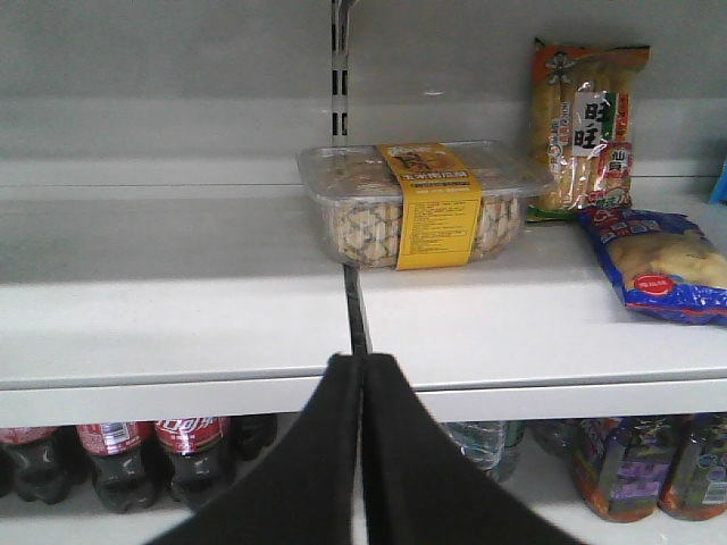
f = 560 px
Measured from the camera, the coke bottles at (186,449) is 58.2 cm away.
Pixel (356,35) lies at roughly 63.1 cm from the camera.
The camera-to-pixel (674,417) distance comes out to 57.0 cm.
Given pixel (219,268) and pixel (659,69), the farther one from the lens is pixel (659,69).
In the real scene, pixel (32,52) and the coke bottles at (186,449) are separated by 46.5 cm, point to point.
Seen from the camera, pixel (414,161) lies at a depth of 55.6 cm.
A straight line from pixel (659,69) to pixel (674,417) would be 40.1 cm long.
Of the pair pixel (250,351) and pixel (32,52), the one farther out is pixel (32,52).
